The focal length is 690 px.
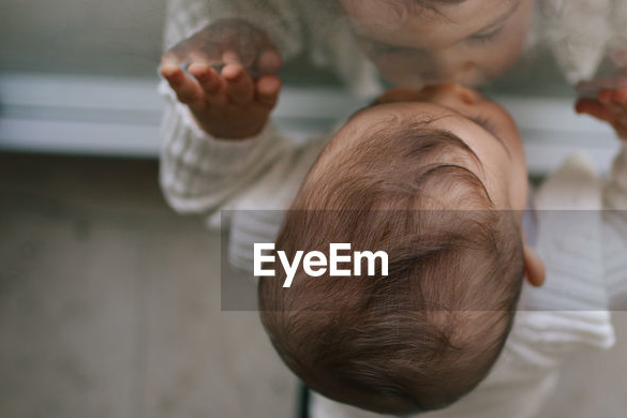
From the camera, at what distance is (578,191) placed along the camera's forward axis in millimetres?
475

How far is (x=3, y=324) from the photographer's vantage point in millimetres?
871

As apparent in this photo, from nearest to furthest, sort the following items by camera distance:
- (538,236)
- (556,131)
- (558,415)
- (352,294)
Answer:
(352,294) < (538,236) < (556,131) < (558,415)

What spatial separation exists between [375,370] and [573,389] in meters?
0.50

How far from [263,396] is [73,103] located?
0.38 metres

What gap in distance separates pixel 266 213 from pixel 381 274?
116 mm

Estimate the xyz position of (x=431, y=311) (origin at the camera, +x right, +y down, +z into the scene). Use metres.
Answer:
(0.06, 0.05, 0.35)

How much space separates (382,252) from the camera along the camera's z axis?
0.35 meters

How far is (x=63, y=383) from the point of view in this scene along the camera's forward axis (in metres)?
0.86

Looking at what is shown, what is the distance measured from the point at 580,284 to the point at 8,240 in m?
0.68

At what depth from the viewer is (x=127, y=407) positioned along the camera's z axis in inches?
33.3

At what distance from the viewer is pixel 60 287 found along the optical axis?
0.86 m

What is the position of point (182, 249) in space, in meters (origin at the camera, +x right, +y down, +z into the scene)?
(-0.15, 0.05, 0.83)

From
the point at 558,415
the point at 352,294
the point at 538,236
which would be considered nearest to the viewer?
the point at 352,294

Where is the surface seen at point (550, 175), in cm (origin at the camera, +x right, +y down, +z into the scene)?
(18, -3, 51)

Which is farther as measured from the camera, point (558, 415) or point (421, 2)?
point (558, 415)

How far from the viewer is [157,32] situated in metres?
0.46

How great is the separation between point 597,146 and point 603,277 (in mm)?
108

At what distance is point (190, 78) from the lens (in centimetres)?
43

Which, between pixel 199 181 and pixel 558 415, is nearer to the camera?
pixel 199 181

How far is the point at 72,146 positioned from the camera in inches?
30.0

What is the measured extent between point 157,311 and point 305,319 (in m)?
0.51

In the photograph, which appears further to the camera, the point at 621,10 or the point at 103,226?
the point at 103,226
